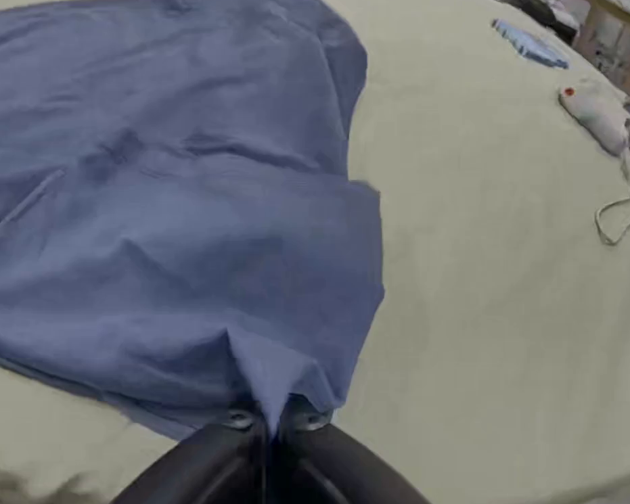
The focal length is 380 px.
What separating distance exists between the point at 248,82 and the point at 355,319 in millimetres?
194

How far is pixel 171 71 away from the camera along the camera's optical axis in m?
0.269

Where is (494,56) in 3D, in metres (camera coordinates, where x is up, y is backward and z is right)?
(0.274, -0.473, 0.266)

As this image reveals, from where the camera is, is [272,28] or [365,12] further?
[365,12]

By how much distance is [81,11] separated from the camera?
0.348 meters

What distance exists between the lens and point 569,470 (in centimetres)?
13.7

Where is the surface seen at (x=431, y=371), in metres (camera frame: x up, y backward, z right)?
(-0.052, -0.160, 0.052)

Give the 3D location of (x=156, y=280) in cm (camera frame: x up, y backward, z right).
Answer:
(-1.3, -15.4, -6.7)

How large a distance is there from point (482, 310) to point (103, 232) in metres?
0.190

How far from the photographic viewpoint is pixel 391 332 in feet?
0.557

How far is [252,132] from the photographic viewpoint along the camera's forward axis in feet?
0.744

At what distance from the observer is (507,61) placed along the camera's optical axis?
18.65 inches

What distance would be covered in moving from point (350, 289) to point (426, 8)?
2.167 ft

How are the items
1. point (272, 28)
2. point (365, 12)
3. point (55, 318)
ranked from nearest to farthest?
point (55, 318)
point (272, 28)
point (365, 12)

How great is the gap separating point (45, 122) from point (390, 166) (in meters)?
0.242

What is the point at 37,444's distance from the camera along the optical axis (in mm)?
109

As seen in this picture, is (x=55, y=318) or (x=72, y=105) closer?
(x=55, y=318)

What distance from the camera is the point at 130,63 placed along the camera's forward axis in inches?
10.77

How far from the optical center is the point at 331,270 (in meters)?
0.175

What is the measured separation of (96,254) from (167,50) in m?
0.233

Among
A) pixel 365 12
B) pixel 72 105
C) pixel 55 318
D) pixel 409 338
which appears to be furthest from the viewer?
pixel 365 12

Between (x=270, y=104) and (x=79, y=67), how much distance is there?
18.3 centimetres

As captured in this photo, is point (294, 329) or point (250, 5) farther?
point (250, 5)
